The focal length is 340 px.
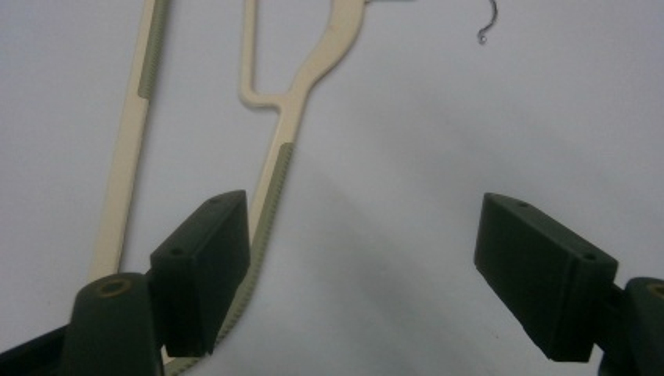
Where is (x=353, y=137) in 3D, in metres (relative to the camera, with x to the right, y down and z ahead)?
(0.011, -0.027, 0.179)

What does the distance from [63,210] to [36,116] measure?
0.187 ft

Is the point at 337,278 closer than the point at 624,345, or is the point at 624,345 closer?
the point at 624,345

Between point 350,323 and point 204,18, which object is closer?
point 350,323

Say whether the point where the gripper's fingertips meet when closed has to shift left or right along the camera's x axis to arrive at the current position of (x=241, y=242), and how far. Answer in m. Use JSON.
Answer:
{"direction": "left", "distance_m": 0.032}

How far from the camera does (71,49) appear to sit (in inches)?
7.50

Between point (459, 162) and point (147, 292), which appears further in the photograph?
point (459, 162)

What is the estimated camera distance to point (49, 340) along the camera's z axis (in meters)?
0.06

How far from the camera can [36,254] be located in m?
0.15

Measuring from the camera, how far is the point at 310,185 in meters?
0.17

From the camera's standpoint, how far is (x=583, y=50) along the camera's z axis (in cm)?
20.3

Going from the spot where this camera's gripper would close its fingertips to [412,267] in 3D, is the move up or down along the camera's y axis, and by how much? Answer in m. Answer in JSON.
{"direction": "down", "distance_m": 0.030}

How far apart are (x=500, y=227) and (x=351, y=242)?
0.08 metres

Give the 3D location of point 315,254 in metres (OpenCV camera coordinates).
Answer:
(-0.007, 0.031, 0.158)

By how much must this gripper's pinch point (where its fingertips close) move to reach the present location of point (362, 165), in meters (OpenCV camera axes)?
(0.007, -0.018, 0.061)

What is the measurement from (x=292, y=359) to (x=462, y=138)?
13.7cm

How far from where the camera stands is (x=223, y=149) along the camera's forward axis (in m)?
0.17

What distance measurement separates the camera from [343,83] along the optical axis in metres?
0.19

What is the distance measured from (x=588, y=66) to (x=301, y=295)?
209 mm

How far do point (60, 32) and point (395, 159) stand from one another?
20.4cm

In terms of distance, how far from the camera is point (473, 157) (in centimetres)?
17.7

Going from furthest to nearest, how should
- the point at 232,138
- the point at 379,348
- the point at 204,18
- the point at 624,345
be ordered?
the point at 204,18
the point at 232,138
the point at 379,348
the point at 624,345

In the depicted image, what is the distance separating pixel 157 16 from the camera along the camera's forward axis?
0.20 metres

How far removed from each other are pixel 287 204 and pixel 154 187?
6.6 centimetres

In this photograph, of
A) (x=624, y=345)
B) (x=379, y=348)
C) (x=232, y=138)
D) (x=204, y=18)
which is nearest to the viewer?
(x=624, y=345)

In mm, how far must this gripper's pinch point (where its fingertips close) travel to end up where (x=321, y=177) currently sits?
61

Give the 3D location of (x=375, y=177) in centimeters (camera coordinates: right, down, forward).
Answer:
(2.2, -0.5, 17.2)
